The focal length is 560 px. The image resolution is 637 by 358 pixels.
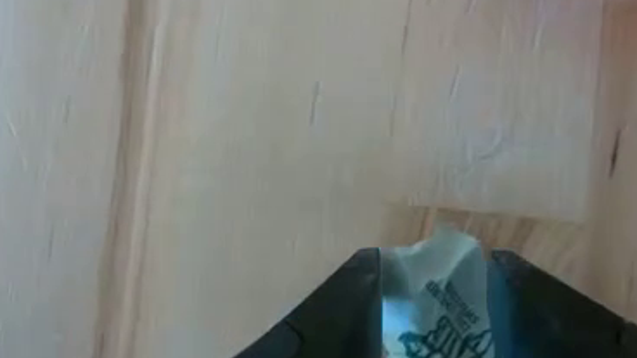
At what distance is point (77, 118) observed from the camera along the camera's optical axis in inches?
5.04

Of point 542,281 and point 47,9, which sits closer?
point 542,281

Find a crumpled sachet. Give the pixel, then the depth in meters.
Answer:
(430, 345), 0.108 meters

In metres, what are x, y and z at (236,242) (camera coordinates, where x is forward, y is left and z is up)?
(0.121, 0.017, -0.013)

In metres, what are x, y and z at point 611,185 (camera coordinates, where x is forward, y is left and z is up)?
(0.111, -0.062, -0.001)

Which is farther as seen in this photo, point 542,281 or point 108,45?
point 108,45

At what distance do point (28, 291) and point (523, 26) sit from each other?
0.393 feet

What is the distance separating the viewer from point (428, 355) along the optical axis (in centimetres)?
10.8

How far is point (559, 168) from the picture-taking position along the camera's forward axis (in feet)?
0.370

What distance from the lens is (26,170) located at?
128mm

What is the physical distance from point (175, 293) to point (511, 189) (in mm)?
74

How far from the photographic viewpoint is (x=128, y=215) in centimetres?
12.4

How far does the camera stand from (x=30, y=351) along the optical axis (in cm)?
12.4

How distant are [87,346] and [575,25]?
12.4 cm

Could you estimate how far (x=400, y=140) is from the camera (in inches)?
4.65

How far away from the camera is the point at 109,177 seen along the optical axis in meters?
0.126

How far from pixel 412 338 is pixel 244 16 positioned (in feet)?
0.252
